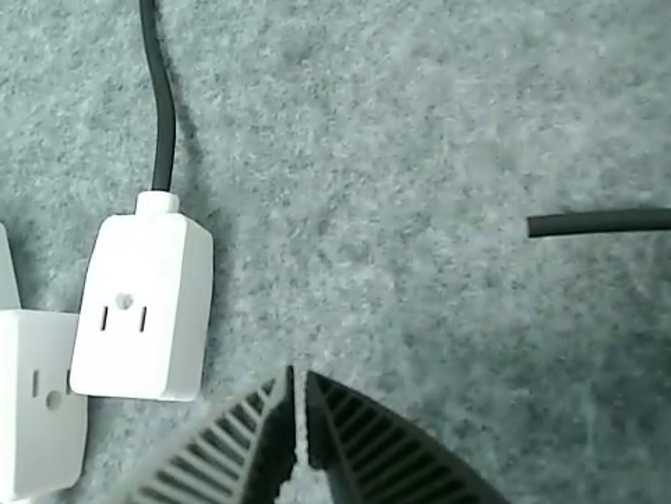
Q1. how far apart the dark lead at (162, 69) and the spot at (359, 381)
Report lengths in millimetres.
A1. approximately 121 mm

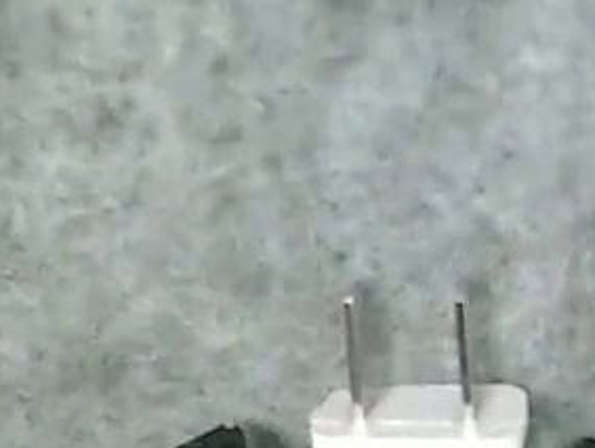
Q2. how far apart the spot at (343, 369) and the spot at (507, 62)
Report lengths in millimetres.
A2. approximately 42 mm

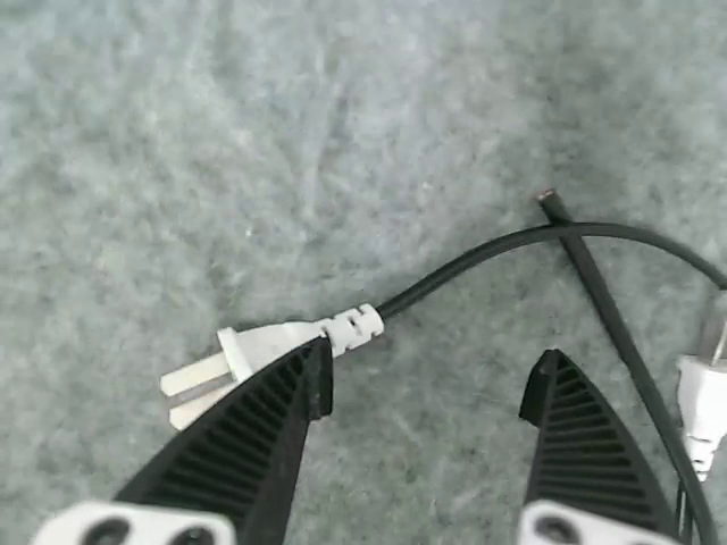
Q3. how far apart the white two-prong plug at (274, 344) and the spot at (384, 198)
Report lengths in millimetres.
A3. approximately 47 mm

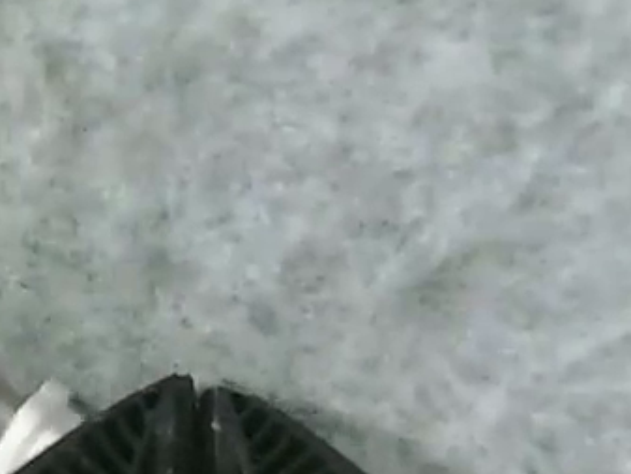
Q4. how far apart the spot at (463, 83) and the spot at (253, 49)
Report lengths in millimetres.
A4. approximately 27 mm

